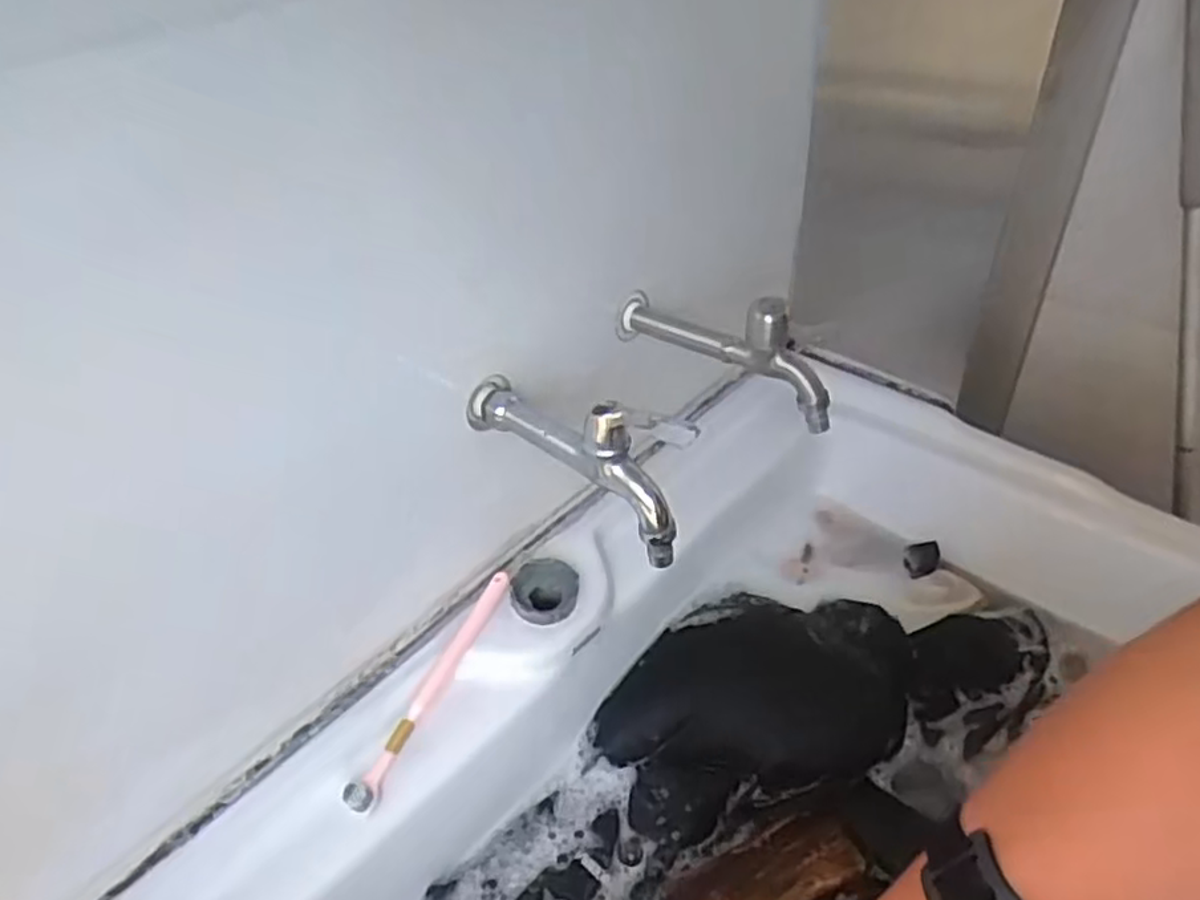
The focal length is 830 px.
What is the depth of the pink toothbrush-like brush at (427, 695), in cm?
57.7
